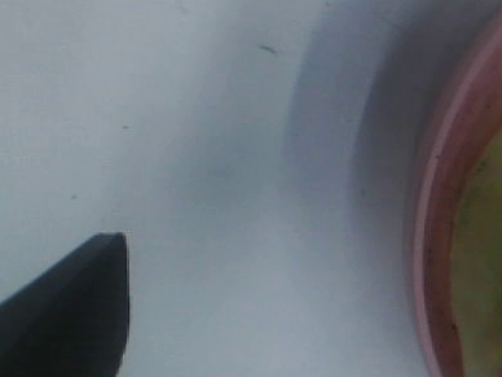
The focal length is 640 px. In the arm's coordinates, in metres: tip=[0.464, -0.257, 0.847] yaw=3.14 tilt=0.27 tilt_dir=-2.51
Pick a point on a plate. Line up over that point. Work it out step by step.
Plate: at (475, 97)
Going straight down, the gripper lands at: (249, 148)
Error right in the picture ≈ 0.072 m
Error up in the picture ≈ 0.017 m
Picture right, in the arm's axes = (cos(yaw), sin(yaw)) = (cos(3.14), sin(3.14)) = (-1.000, 0.002)
Picture up, in the arm's axes = (-sin(yaw), cos(yaw)) = (-0.002, -1.000)
Move = error right × picture right + error up × picture up = 0.072 × (-1.000, 0.002) + 0.017 × (-0.002, -1.000) = (-0.072, -0.017) m
Goal = tip + move = (0.464, -0.257) + (-0.072, -0.017) = (0.392, -0.274) m
Distance to move = √((-0.072)² + (-0.017)²) = 0.074 m
Lined up already (within 0.02 m)? 0.074 ≥ 0.02, so no
